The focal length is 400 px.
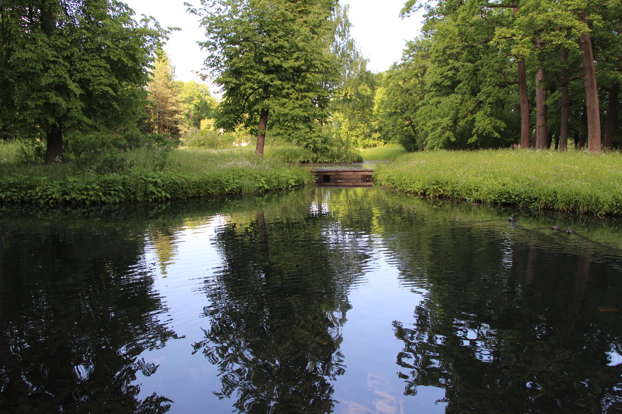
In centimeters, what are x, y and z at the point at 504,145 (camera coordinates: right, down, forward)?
(1346, -428, 2805)

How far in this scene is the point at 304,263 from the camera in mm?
6051

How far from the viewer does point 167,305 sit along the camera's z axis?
4.47m

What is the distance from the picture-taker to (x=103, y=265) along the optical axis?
6055 mm

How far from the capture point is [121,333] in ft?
12.4

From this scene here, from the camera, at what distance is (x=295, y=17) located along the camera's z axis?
70.0ft

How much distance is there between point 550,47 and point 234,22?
1448 centimetres

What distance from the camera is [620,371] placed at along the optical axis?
305cm

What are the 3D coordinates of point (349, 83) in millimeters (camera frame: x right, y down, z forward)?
(3132, -10205, 33062)

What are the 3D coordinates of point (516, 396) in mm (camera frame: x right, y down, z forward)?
(1419, 1311, 2783)

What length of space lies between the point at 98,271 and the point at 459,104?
22.8 meters

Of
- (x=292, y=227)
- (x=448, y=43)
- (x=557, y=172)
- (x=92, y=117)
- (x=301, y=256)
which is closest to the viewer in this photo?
(x=301, y=256)

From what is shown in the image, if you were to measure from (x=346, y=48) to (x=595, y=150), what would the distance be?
22199 millimetres

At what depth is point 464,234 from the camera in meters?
8.10

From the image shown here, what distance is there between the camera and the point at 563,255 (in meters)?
6.35

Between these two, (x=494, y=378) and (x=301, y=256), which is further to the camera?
(x=301, y=256)

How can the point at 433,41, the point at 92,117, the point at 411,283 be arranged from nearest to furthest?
1. the point at 411,283
2. the point at 92,117
3. the point at 433,41

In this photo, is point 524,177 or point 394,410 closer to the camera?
point 394,410

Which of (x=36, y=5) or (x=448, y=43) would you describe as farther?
(x=448, y=43)

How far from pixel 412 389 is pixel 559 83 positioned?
72.1ft

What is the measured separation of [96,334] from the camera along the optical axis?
3.74m

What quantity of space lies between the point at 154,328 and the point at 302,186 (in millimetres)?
17371

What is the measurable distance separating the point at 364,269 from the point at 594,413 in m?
3.39
